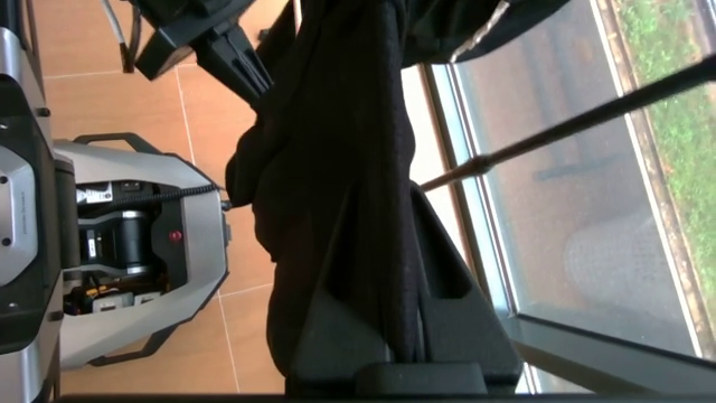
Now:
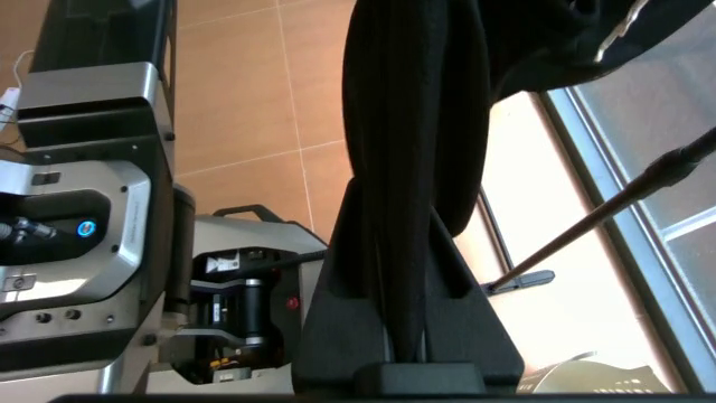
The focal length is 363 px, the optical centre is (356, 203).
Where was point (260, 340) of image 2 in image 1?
[142, 269]
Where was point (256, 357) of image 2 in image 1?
[138, 283]
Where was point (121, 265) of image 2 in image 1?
[17, 257]
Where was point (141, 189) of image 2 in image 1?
[24, 179]
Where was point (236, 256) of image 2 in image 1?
[108, 188]
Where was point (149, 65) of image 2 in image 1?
[7, 33]
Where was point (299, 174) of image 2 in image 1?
[175, 94]
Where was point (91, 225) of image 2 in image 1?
out of view
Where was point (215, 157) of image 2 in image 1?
[64, 62]
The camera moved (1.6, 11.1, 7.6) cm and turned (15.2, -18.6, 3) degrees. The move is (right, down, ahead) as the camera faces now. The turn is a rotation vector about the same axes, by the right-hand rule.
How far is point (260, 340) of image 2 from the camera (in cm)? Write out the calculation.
Match in image 1: (142, 269)
Lens distortion: small
Corrected for the turn = (142, 269) rotated by (-15.2, 18.6, -3) degrees = (275, 369)
Parallax in y = 369 - 340 = 29 px
Pixels from centre = 369 - 203 = 166 px
Depth = (focal length * move down - pixels from centre * move ahead) / parallax = (363 * 11.1 - 166 * 7.6) / 29 = (4029.3 - 1261.6) / 29 = 2767.7 / 29 = 95.4 cm
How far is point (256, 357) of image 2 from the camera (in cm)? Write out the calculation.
Match in image 1: (138, 283)
Lens distortion: small
Corrected for the turn = (138, 283) rotated by (-15.2, 18.6, -3) degrees = (271, 384)
Parallax in y = 384 - 357 = 27 px
Pixels from centre = 384 - 203 = 181 px
Depth = (focal length * move down - pixels from centre * move ahead) / parallax = (363 * 11.1 - 181 * 7.6) / 27 = (4029.3 - 1375.6) / 27 = 2653.7 / 27 = 98.3 cm
